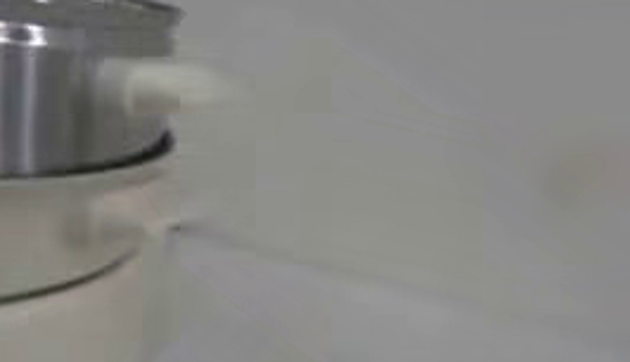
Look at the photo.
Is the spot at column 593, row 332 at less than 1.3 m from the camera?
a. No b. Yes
b

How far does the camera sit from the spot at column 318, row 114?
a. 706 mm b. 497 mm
a

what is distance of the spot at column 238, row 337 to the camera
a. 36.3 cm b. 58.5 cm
b

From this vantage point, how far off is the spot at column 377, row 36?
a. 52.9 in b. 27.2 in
b

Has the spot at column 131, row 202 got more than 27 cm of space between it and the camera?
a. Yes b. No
a

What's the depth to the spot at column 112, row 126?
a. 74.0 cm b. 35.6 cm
b

